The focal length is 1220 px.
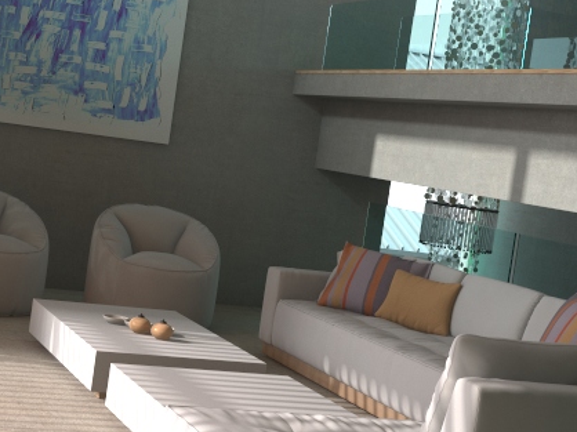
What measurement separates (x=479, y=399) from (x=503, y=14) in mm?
4600

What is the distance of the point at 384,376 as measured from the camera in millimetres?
6375

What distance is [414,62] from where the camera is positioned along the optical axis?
8.70 m

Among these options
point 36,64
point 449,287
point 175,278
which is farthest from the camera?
point 36,64

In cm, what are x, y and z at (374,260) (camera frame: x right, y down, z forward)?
(52, 27, 759)

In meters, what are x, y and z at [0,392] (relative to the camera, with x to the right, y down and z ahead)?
(-1.37, 0.84, 5.72)

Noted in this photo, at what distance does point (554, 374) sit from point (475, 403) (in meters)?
0.36

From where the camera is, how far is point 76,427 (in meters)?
5.32

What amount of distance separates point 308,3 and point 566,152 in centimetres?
341

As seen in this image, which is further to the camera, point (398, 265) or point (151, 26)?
point (151, 26)

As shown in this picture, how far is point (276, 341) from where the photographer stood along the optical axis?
761cm

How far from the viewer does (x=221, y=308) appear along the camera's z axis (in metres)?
9.71

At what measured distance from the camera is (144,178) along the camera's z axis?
31.4 feet

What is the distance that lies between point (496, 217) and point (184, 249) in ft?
9.66

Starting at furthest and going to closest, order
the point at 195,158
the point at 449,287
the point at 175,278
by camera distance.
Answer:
the point at 195,158 → the point at 175,278 → the point at 449,287

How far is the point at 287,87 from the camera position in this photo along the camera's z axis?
393 inches

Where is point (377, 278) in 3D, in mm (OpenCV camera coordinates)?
(529, 373, 7499)

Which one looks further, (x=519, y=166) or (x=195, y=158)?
(x=195, y=158)

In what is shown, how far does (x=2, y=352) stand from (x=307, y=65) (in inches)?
169

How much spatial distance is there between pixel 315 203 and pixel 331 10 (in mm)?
1591

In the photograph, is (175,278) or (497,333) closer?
(497,333)

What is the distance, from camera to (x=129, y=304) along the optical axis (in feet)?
26.5

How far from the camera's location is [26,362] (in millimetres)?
6504
